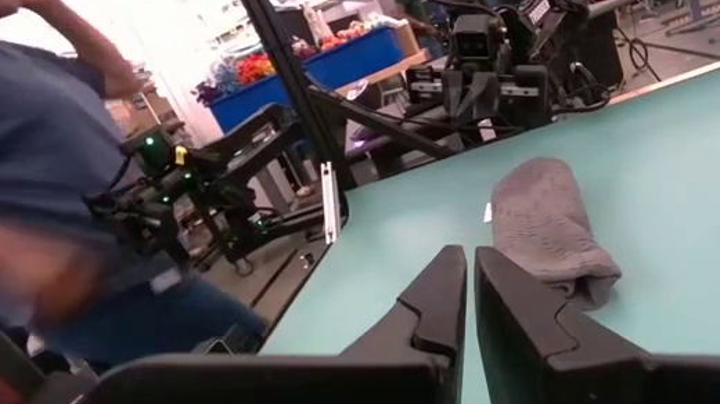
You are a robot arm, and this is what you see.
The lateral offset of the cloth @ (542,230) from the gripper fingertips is 9.8 centimeters to the right.
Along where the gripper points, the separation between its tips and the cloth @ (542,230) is 27.2 centimeters.
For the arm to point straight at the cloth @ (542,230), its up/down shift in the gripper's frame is 12.3 centimeters down.
